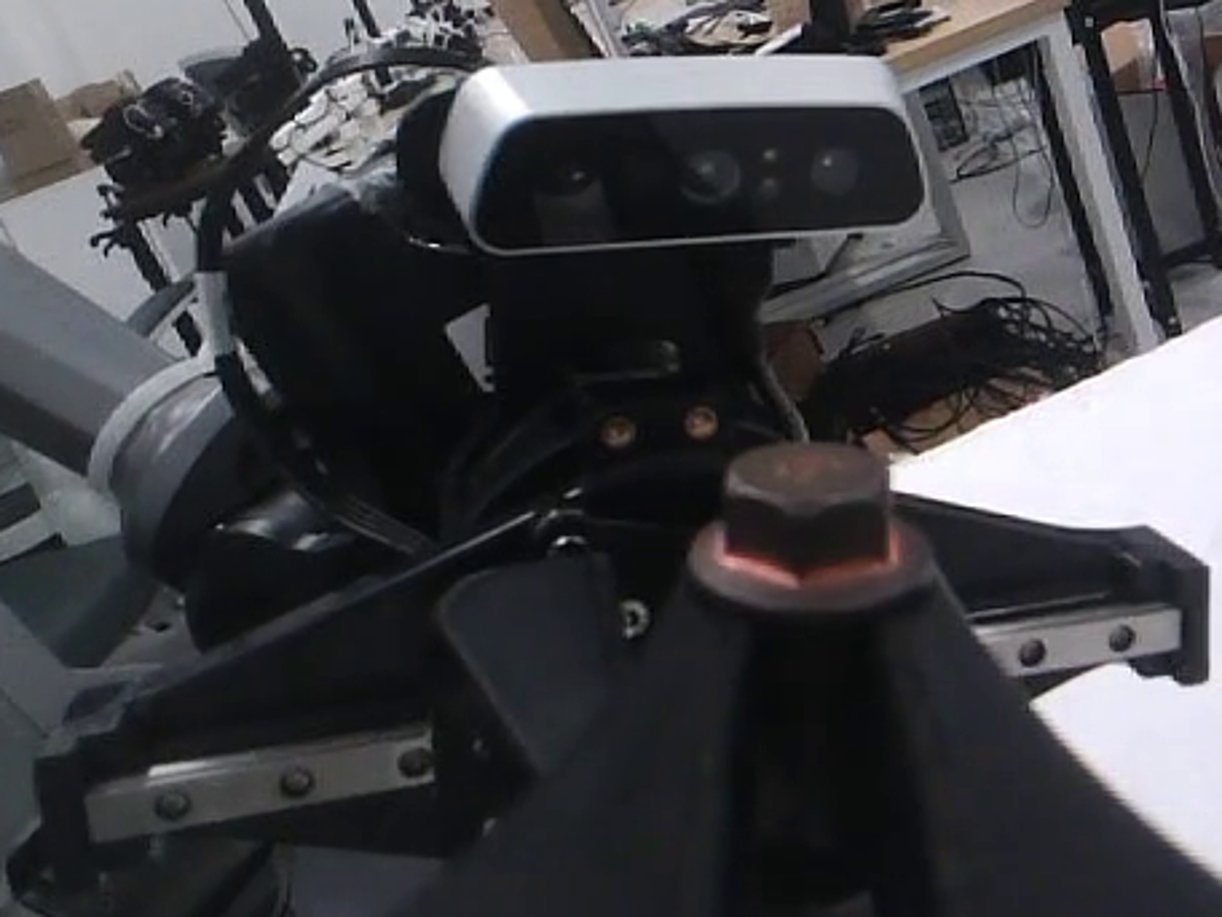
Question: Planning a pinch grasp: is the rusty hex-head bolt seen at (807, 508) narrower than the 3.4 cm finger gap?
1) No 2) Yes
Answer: 2

